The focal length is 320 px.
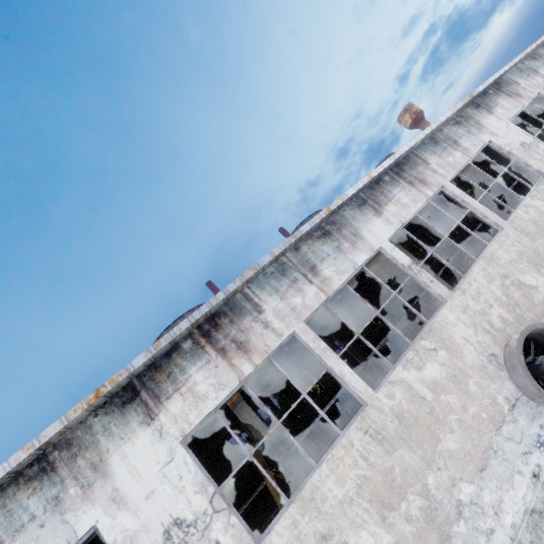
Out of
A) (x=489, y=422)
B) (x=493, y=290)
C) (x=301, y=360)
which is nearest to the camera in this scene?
(x=489, y=422)

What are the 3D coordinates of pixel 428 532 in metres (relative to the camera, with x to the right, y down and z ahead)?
(3.42, 5.62, 7.18)

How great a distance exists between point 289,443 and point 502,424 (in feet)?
61.2

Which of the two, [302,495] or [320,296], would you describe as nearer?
[302,495]

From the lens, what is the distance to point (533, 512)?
742 centimetres

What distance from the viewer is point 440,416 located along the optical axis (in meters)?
8.22

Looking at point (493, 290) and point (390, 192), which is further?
point (390, 192)

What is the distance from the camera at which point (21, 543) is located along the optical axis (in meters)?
6.86

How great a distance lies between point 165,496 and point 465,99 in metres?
17.8

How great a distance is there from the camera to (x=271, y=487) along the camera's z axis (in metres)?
11.2

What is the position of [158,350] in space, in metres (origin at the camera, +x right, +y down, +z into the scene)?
(-2.71, 1.88, 8.18)

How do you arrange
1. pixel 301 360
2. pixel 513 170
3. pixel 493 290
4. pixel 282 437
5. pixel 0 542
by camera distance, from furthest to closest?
1. pixel 301 360
2. pixel 282 437
3. pixel 513 170
4. pixel 493 290
5. pixel 0 542

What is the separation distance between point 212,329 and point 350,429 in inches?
168

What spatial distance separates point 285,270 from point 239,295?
5.23 ft

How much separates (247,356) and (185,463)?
8.55 feet

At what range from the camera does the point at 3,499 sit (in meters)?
7.14

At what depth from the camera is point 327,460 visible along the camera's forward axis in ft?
25.2

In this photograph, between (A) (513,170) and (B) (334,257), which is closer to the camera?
(B) (334,257)

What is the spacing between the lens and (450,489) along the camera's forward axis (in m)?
7.54

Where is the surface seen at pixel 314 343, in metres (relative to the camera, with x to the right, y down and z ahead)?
(1.17, 1.92, 8.88)

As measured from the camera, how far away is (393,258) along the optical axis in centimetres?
1036

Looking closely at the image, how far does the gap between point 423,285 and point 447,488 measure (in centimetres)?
525

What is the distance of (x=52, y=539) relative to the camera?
690cm
